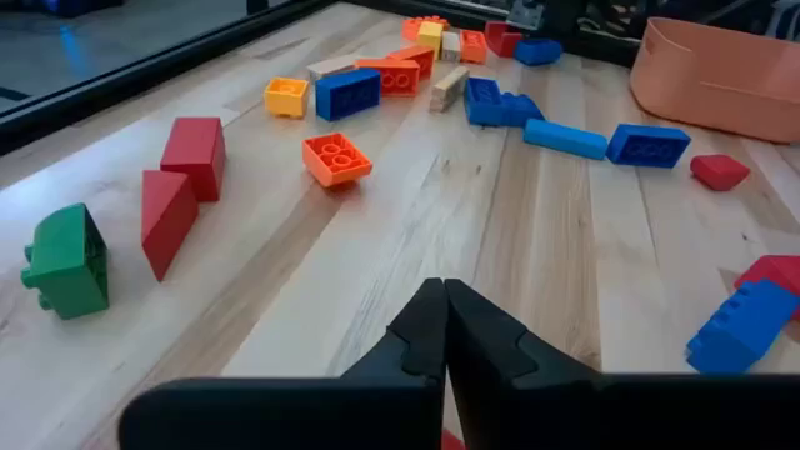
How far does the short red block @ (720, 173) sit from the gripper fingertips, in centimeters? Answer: 35.4
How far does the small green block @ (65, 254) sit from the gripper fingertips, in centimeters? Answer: 17.5
